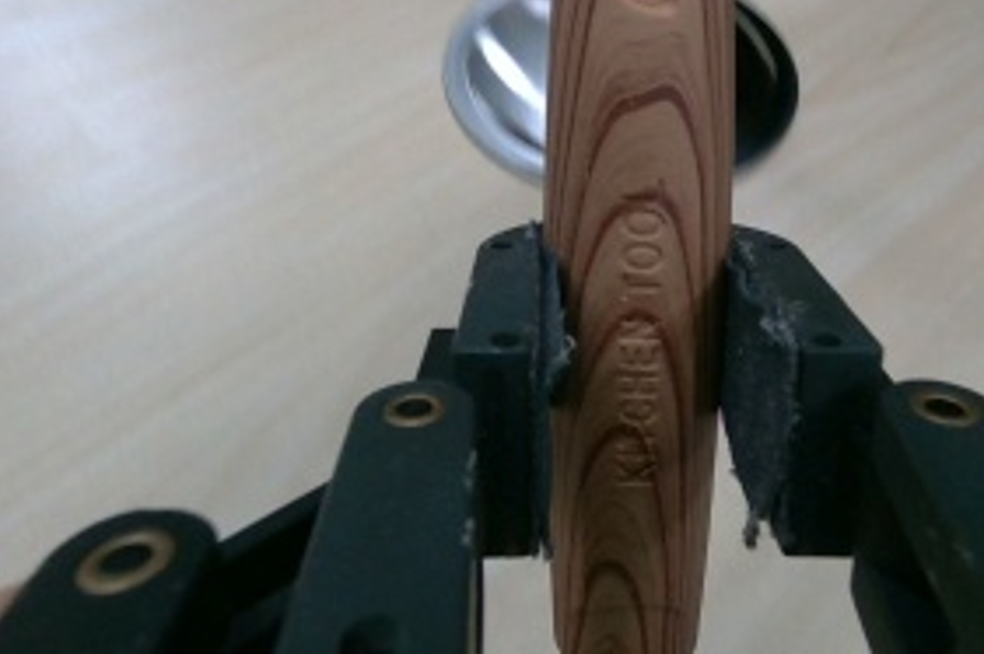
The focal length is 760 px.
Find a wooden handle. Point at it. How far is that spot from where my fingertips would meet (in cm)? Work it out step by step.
Where the fingertips would meet: pixel (635, 285), depth ≈ 11.4 cm
Wooden handle: pixel (639, 43), depth ≈ 8.9 cm
Forward = object depth - fingertip depth = 8.9 - 11.4 = -2.5 cm
Right of the fingertips ≈ -0.2 cm
Down from the fingertips ≈ -3.0 cm
Distance = sqrt(forward^2 + right^2 + down^2) = sqrt((-2.5)^2 + (-0.2)^2 + (-3.0)^2) = 3.9 cm
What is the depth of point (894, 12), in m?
0.348
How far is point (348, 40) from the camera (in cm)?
31.2
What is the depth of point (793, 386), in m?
0.075
